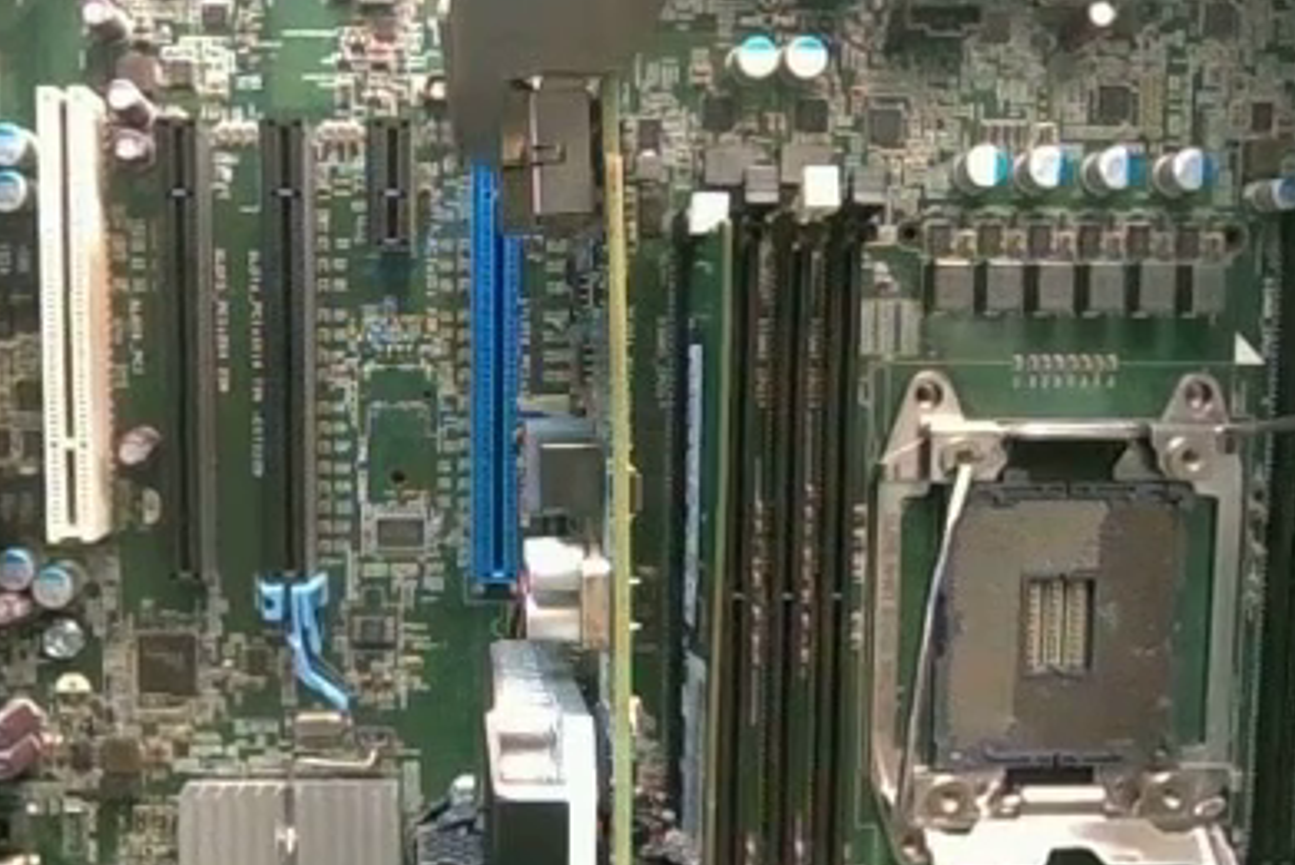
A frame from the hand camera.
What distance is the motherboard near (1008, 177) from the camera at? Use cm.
Approximately 26.0 centimetres.
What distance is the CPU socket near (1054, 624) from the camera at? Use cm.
Approximately 26.8 centimetres.
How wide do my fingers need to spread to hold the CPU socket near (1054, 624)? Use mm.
Around 78 millimetres across.
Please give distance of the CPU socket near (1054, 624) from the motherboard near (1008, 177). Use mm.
approx 92 millimetres
